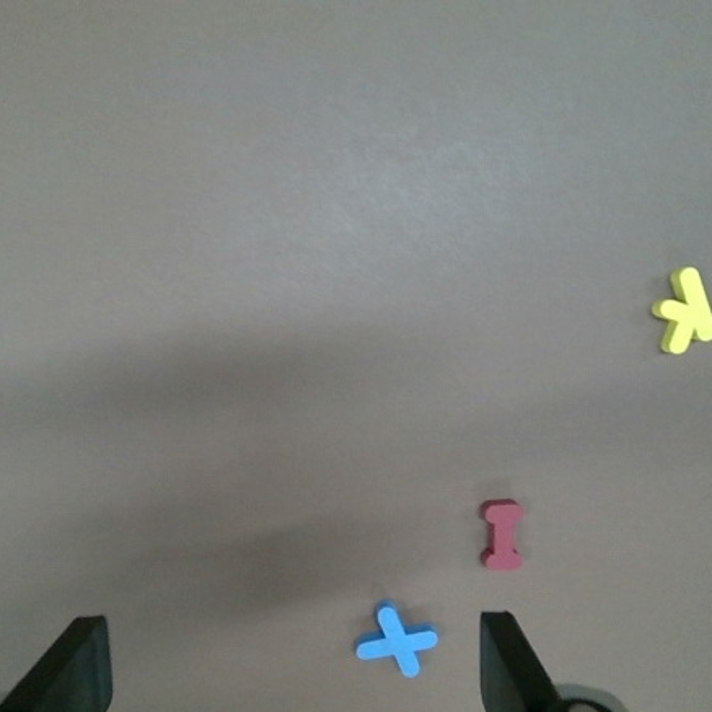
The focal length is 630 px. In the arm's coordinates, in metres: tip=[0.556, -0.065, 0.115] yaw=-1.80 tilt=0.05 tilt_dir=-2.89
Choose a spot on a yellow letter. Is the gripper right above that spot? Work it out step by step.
Yellow letter: at (685, 312)
Spot straight below the gripper: (304, 484)
Gap right in the picture ≈ 0.165 m
Gap up in the picture ≈ 0.075 m
Picture right, in the arm's axes = (cos(yaw), sin(yaw)) = (cos(-1.80), sin(-1.80)) = (-0.227, -0.974)
Picture up, in the arm's axes = (-sin(yaw), cos(yaw)) = (0.974, -0.227)
Move = gap right × picture right + gap up × picture up = 0.165 × (-0.227, -0.974) + 0.075 × (0.974, -0.227) = (0.036, -0.178) m
Goal = tip + move = (0.556, -0.065) + (0.036, -0.178) = (0.592, -0.243) m
Length of the move = √(0.036² + (-0.178)²) = 0.182 m
Lined up (within 0.02 m)? 0.182 ≥ 0.02, so no
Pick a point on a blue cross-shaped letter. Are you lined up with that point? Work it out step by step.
Blue cross-shaped letter: at (396, 641)
Spot straight below the gripper: (304, 484)
Gap right in the picture ≈ 0.041 m
Gap up in the picture ≈ -0.077 m
Picture right, in the arm's axes = (cos(yaw), sin(yaw)) = (cos(-1.80), sin(-1.80)) = (-0.227, -0.974)
Picture up, in the arm's axes = (-sin(yaw), cos(yaw)) = (0.974, -0.227)
Move = gap right × picture right + gap up × picture up = 0.041 × (-0.227, -0.974) + (-0.077) × (0.974, -0.227) = (-0.084, -0.022) m
Goal = tip + move = (0.556, -0.065) + (-0.084, -0.022) = (0.472, -0.087) m
Length of the move = √((-0.084)² + (-0.022)²) = 0.087 m
Lined up (within 0.02 m)? 0.087 ≥ 0.02, so no
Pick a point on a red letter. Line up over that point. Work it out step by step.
Red letter: at (502, 536)
Spot straight below the gripper: (304, 484)
Gap right in the picture ≈ 0.089 m
Gap up in the picture ≈ -0.026 m
Picture right, in the arm's axes = (cos(yaw), sin(yaw)) = (cos(-1.80), sin(-1.80)) = (-0.227, -0.974)
Picture up, in the arm's axes = (-sin(yaw), cos(yaw)) = (0.974, -0.227)
Move = gap right × picture right + gap up × picture up = 0.089 × (-0.227, -0.974) + (-0.026) × (0.974, -0.227) = (-0.046, -0.081) m
Goal = tip + move = (0.556, -0.065) + (-0.046, -0.081) = (0.510, -0.146) m
Length of the move = √((-0.046)² + (-0.081)²) = 0.093 m
Lined up before moving (within 0.02 m)? 0.093 ≥ 0.02, so no
